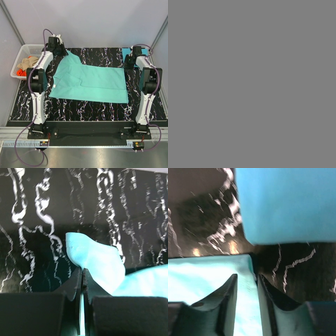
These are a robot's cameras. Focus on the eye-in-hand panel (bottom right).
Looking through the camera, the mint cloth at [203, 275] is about 181 mm away.
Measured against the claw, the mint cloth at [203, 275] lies left.
